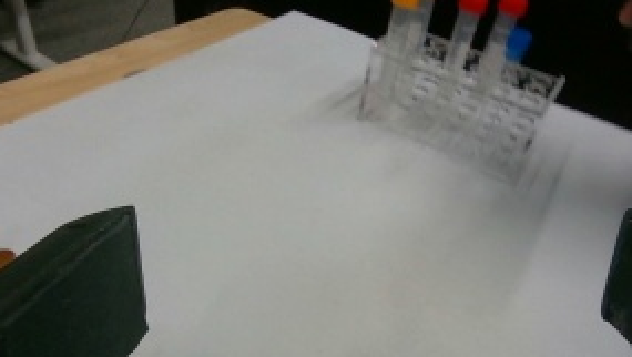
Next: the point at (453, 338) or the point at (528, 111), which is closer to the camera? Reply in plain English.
For the point at (453, 338) versus the point at (528, 111), closer to the camera is the point at (453, 338).
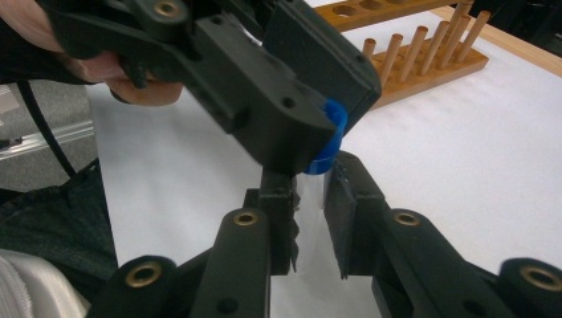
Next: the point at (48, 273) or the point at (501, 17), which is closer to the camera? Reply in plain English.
For the point at (48, 273) versus the point at (501, 17), closer to the camera is the point at (48, 273).
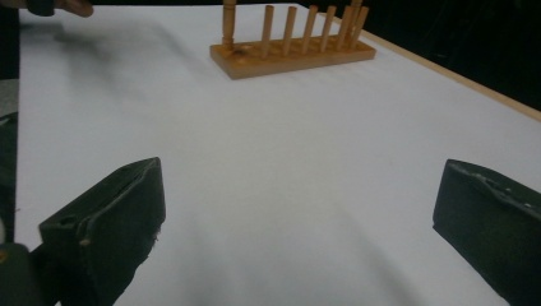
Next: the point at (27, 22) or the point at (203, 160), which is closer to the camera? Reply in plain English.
For the point at (27, 22) versus the point at (203, 160), closer to the camera is the point at (203, 160).
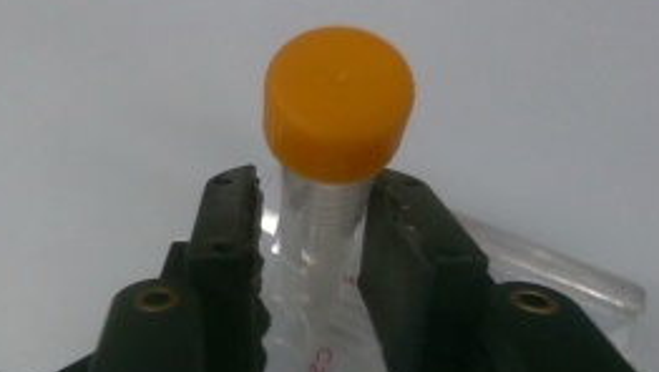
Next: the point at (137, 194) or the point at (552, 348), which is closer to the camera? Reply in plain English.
For the point at (137, 194) versus the point at (552, 348), closer to the camera is the point at (552, 348).
